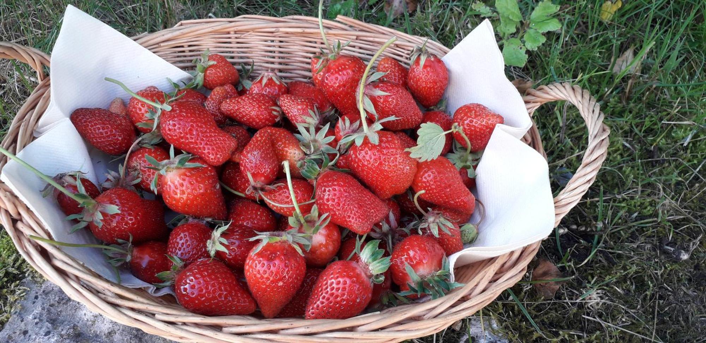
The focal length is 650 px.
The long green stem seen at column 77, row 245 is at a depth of 0.324 m.
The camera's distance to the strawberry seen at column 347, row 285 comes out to 0.320 m.
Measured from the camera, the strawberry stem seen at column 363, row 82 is 0.345 m away.
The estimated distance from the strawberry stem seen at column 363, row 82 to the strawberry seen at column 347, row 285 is 0.107 m.
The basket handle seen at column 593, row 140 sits 0.358 m from the camera.
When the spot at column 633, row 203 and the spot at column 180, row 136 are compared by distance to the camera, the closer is the spot at column 180, row 136.
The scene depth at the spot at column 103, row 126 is 0.383 m.
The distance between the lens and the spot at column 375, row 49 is 0.447 m.
